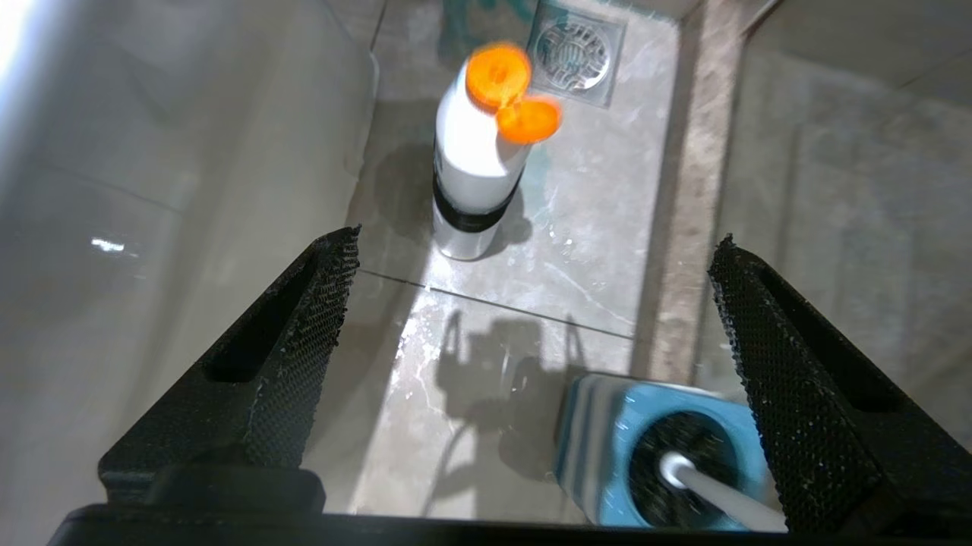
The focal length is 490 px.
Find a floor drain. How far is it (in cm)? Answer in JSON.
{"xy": [578, 51], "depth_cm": 54.7}
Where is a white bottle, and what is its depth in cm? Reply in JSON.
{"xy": [474, 175], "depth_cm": 29.6}
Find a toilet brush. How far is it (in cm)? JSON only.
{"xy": [721, 492], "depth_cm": 27.1}
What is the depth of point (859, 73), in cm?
52.4
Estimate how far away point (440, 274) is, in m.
0.506
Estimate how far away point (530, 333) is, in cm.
49.6
